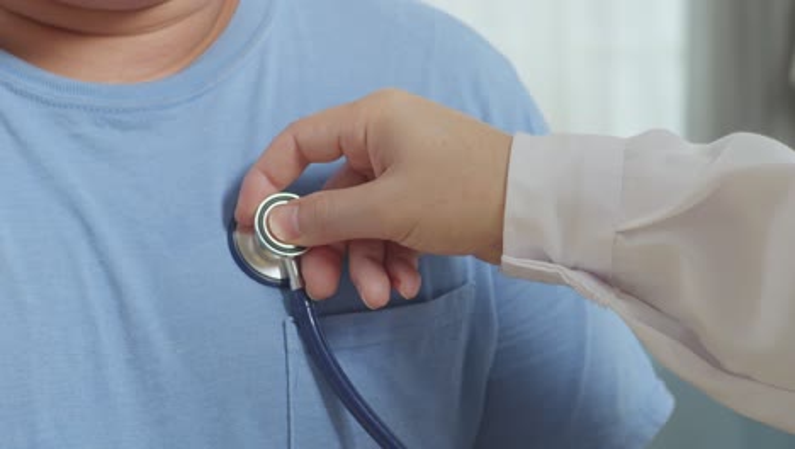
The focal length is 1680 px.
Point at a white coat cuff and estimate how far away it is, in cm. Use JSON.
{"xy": [563, 201], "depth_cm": 87.9}
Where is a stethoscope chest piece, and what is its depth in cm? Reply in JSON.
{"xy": [265, 245], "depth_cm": 87.6}
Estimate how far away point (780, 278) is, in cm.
82.7
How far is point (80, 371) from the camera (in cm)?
83.9
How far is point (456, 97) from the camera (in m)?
0.992
